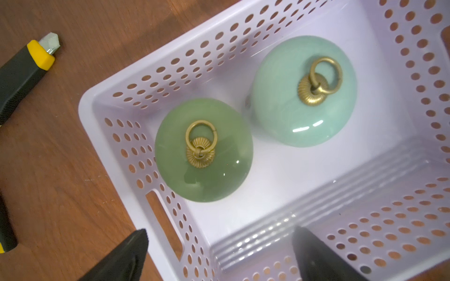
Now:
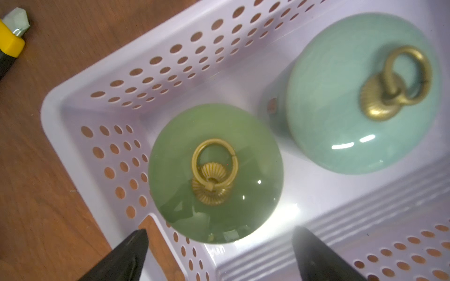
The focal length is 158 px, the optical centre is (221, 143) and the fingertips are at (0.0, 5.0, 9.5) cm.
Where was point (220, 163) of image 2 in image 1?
[205, 137]
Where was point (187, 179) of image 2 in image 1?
[182, 149]
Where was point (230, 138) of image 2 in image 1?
[212, 119]
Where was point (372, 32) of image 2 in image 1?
[304, 48]
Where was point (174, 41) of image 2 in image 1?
[174, 56]
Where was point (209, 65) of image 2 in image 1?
[201, 74]
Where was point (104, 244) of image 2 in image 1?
[112, 228]
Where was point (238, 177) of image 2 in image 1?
[218, 146]
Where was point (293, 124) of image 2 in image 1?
[258, 112]
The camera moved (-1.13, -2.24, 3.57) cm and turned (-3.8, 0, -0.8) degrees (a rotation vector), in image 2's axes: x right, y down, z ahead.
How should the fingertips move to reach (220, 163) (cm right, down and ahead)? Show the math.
Same point in image 1: (205, 137)
Lens distortion: small
Corrected for the turn = (205, 137) rotated by (3.8, 0, 0.8) degrees = (205, 126)
Parallax in y = 126 − 163 = -37 px
Pixels from centre = 126 − 143 = -17 px
Depth = (focal length × move down − pixels from centre × move ahead) / parallax = (158 × (-2.24) − (-17) × 3.57) / (-37) = (-353.92 − (-60.69)) / (-37) = -293.23 / (-37) = 7.9 cm
Right of the camera = (x − centre x) × depth / focal length = (220 − 221) × 7.9 / 158 = -0.1 cm
Down from the camera = (y − centre y) × depth / focal length = (163 − 143) × 7.9 / 158 = 1.0 cm
Offset = (right, down, depth) − fingertips = (-0.1, 1.0, 7.9) − (0.0, 5.0, 9.5) = (-0.1, -4.0, -1.6) cm
Would the fingertips close on that exact spot? no
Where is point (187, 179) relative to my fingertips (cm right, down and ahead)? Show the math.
Same point in image 1: (182, 149)
Lens distortion: small
Corrected for the turn = (182, 149) rotated by (3.8, 0, 0.8) degrees = (182, 138)
Parallax in y = 138 − 179 = -41 px
Pixels from centre = 138 − 143 = -5 px
Depth = (focal length × move down − pixels from centre × move ahead) / parallax = (158 × (-2.24) − (-5) × 3.57) / (-41) = (-353.92 − (-17.85)) / (-41) = -336.07 / (-41) = 8.2 cm
Right of the camera ≈ -1.8 cm
Down from the camera ≈ 1.7 cm
Offset = (right, down, depth) − fingertips = (-1.8, 1.7, 8.2) − (0.0, 5.0, 9.5) = (-1.8, -3.3, -1.3) cm
Would the fingertips close on that exact spot? no
